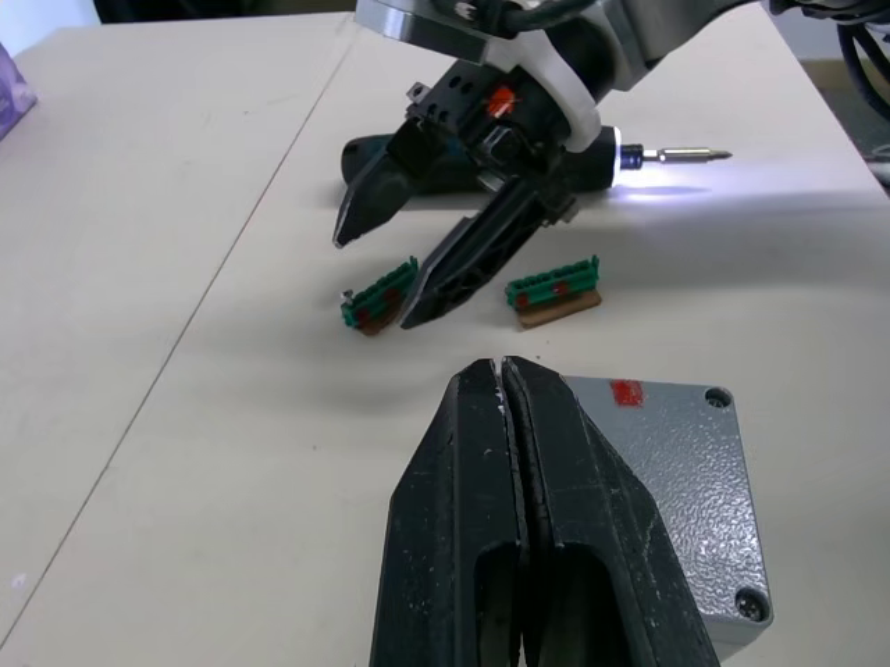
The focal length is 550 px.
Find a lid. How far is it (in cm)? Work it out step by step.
Location: (680, 485)
Opposite edges: (645, 381), (771, 605)
Apparent size = sqrt((771 - 645)^2 + (605 - 381)^2) = 257 px
Real size: about 7.0 cm
Depth = focal length * real size / apparent size = 550 * 7.0 / 257 = 15.0 cm
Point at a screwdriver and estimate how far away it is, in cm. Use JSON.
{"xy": [611, 154], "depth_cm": 32.7}
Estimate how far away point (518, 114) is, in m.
0.205
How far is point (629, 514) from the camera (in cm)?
6.2
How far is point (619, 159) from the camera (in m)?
0.332
